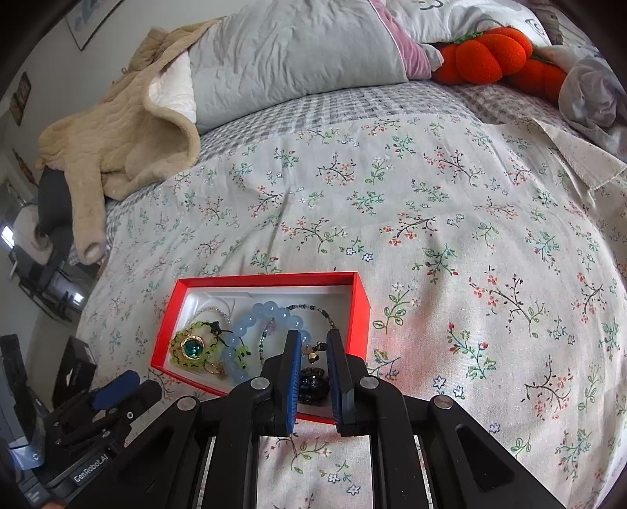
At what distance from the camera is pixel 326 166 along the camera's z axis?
0.318 m

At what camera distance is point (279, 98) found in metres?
0.502

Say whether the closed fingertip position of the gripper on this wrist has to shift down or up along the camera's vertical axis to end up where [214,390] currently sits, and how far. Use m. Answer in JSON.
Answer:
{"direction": "down", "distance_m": 0.044}

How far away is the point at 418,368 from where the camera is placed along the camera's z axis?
15.6 centimetres

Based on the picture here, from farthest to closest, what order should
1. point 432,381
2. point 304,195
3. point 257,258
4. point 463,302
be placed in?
point 304,195, point 257,258, point 463,302, point 432,381

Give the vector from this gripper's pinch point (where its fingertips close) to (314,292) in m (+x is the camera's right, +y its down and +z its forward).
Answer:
(-0.002, -0.025, 0.038)

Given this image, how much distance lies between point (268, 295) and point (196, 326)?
0.080 m

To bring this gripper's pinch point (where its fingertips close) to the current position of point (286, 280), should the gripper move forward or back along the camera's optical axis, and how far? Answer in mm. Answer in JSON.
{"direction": "forward", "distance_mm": 42}

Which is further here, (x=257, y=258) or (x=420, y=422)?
(x=257, y=258)

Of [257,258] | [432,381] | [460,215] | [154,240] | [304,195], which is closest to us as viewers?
[432,381]

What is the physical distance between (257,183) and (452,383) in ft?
1.151

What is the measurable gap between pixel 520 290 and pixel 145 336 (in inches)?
16.95

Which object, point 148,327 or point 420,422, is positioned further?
point 148,327

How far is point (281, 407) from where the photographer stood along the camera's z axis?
67 mm

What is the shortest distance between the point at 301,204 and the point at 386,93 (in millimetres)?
364

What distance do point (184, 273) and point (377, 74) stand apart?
578mm

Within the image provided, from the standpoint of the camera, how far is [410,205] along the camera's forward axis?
0.828ft

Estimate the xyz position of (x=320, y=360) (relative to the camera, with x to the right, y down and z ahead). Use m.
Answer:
(0.004, 0.052, 0.144)

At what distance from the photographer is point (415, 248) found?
0.686 ft

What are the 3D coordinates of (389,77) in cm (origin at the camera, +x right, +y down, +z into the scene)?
(17.8, -46.9, 40.8)

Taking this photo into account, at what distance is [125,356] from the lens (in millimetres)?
258

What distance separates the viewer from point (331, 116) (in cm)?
35.6

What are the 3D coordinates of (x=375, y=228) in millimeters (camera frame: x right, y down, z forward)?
(61, -47, 234)

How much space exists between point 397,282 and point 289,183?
22.5cm

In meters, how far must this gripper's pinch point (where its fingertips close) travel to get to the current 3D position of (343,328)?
0.026

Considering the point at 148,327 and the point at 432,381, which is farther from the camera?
the point at 148,327

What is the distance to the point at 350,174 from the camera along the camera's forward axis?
0.307 m
